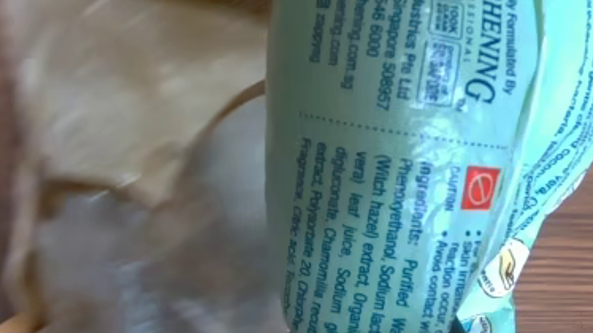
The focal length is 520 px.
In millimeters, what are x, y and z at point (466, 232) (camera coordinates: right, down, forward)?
(21, 8, 60)

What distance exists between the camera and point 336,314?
0.206ft

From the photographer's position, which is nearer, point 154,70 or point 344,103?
point 344,103

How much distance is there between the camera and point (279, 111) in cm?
6.5

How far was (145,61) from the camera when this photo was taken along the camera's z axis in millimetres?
148

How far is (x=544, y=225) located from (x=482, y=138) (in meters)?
0.141

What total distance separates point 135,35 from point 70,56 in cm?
1.9

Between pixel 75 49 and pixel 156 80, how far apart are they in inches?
0.94

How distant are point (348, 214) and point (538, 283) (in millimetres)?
160

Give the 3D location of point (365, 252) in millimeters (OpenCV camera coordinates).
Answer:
(8, 10, 61)

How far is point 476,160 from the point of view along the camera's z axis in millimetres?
59

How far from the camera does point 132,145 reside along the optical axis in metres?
0.148

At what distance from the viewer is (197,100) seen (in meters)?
0.146

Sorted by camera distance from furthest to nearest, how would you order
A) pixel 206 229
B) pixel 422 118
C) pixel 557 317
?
1. pixel 557 317
2. pixel 206 229
3. pixel 422 118

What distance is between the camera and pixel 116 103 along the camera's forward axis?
149 millimetres

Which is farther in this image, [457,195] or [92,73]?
[92,73]

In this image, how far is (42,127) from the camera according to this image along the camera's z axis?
156 millimetres

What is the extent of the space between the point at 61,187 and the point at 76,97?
26mm

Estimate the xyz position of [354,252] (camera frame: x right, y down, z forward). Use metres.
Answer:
(0.007, 0.010, 0.061)

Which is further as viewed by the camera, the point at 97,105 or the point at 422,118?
the point at 97,105

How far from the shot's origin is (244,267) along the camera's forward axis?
141 mm

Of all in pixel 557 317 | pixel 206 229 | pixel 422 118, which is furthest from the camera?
pixel 557 317

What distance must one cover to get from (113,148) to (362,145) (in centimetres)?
10.7
